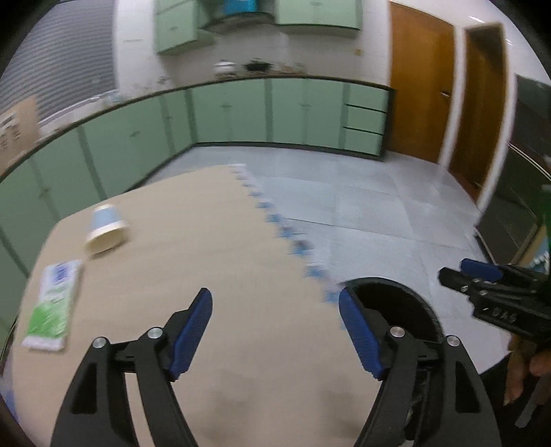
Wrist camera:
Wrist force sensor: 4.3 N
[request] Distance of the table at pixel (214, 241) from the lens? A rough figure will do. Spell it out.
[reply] Twenty-eight centimetres.
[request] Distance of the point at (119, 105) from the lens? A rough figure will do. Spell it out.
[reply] One hundred seven centimetres.
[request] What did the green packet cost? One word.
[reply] Unknown
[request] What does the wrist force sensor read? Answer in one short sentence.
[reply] The wrist force sensor reads 4.3 N.
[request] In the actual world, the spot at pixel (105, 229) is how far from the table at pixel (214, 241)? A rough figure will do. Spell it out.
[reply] Nineteen centimetres.
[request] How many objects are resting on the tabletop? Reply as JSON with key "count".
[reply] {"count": 2}
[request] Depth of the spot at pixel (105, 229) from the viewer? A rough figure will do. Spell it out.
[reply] Twenty-six centimetres.
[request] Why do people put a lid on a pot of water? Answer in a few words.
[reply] To make it boil faster.
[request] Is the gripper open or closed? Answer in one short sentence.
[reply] The gripper is open.
